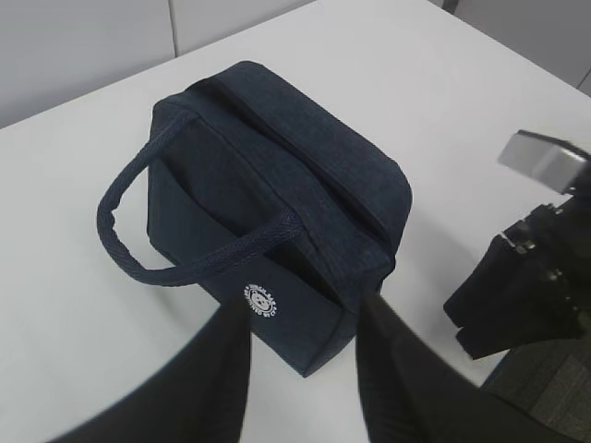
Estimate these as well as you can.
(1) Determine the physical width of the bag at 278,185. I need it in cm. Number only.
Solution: 19.5
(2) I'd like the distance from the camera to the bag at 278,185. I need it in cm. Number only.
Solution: 31.1
